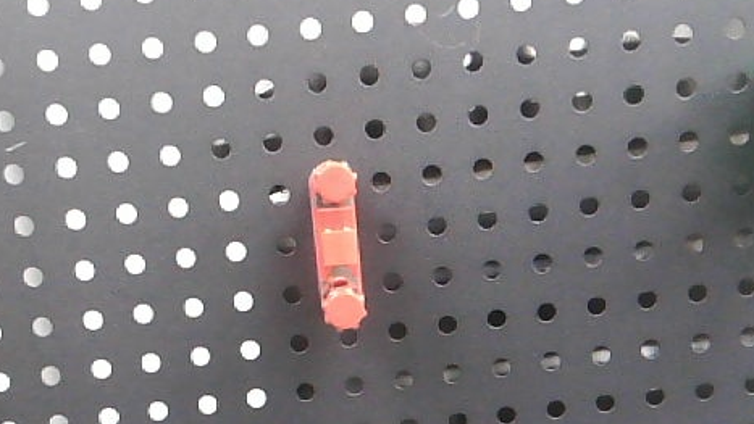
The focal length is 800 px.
The true length of the small red switch, not its pixel size, is 49 millimetres.
A grasp on the small red switch requires a jaw opening of about 13 millimetres.
The image puts the small red switch at a depth of 235 millimetres.
